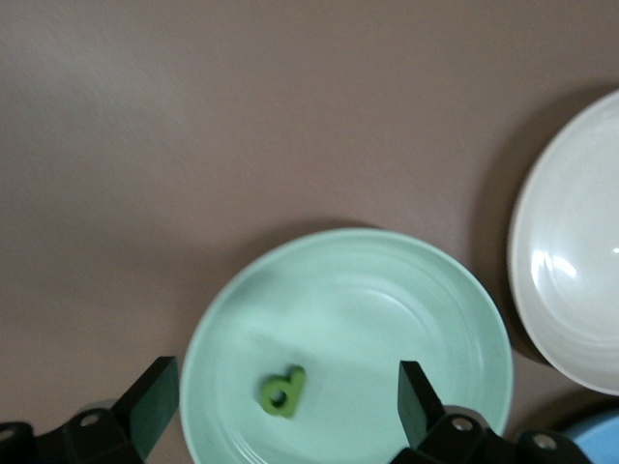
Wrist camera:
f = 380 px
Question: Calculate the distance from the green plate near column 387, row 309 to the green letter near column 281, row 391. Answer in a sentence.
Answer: The 3D distance between the green plate near column 387, row 309 and the green letter near column 281, row 391 comes to 8.3 cm.

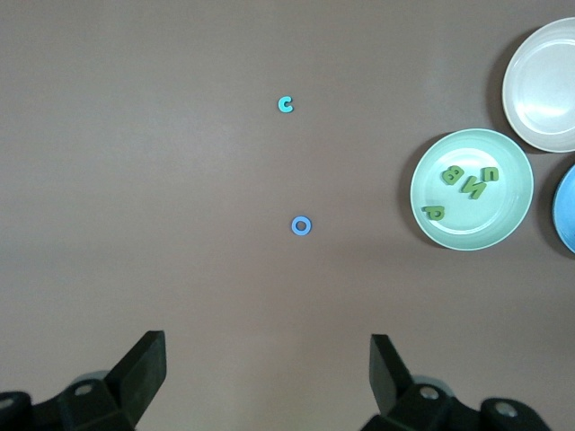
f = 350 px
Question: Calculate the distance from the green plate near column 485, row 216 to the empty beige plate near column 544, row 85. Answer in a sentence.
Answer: The 3D distance between the green plate near column 485, row 216 and the empty beige plate near column 544, row 85 comes to 22.5 cm.

